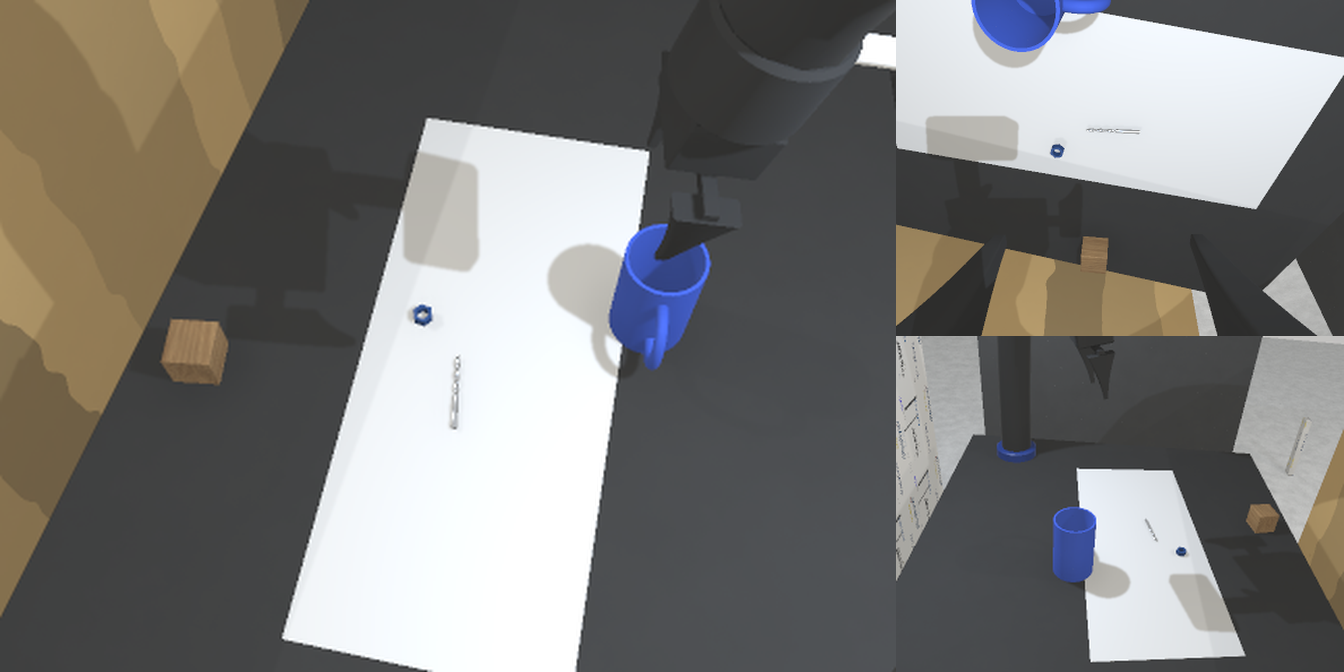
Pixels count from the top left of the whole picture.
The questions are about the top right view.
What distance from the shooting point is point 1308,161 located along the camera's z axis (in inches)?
18.31

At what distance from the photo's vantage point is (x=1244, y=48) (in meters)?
0.376

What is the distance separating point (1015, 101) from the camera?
41.1 cm

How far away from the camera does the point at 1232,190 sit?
0.496m

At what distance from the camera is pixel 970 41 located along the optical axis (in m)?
0.366

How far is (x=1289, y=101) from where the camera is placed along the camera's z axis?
41.3 centimetres

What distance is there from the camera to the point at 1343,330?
2.168ft

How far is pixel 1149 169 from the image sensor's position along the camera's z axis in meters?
0.474

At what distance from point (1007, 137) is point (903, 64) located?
5.74 inches

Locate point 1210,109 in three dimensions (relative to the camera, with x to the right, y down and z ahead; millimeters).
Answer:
(104, -69, 419)

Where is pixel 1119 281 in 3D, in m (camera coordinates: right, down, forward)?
(-0.004, 0.288, 0.877)

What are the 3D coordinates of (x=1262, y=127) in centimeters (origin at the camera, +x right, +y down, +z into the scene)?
(16.8, -4.9, 43.4)

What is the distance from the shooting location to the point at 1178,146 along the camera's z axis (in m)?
0.451
